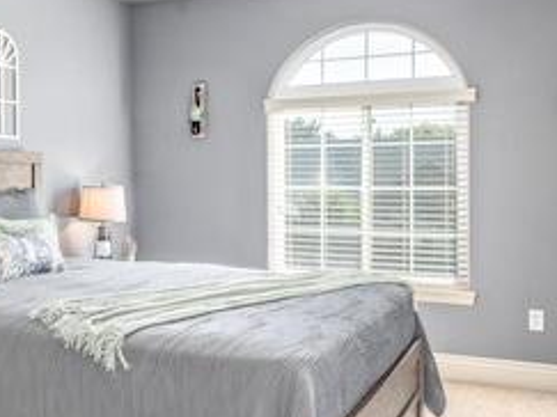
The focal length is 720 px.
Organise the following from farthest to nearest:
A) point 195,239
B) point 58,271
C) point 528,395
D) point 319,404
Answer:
point 195,239
point 528,395
point 58,271
point 319,404

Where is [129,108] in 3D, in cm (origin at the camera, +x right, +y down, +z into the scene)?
(-119, -79, 561)

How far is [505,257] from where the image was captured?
15.8ft

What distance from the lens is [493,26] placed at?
4.76m

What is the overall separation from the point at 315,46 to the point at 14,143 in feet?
7.24

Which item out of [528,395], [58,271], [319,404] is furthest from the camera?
[528,395]

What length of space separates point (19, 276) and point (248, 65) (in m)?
2.64

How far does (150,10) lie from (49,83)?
4.20 ft

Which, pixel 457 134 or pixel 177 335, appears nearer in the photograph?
pixel 177 335

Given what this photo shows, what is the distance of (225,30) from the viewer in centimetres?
538

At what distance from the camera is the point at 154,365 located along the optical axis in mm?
2141

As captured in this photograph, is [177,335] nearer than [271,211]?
Yes

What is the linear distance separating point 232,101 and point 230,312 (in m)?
3.06

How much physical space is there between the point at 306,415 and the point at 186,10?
4160mm

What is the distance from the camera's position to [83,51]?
16.5 ft

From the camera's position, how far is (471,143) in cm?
484

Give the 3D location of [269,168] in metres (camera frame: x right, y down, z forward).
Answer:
(-0.09, -0.29, 5.30)

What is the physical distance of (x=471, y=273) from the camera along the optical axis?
4882 millimetres

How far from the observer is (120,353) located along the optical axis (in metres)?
2.17

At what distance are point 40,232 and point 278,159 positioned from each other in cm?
212

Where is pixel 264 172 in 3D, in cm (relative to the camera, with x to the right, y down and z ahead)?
(-13, -26, 532)

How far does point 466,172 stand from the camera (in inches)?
192
